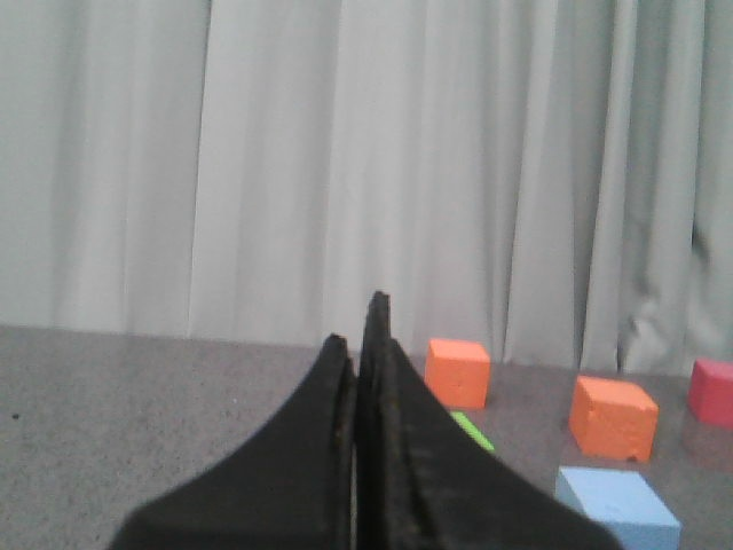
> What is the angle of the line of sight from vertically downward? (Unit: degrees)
about 77 deg
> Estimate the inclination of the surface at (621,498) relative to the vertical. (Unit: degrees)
about 89 deg
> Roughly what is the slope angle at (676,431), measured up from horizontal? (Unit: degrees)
about 0 deg
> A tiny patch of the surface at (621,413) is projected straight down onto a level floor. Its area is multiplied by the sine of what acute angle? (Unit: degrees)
about 1 deg
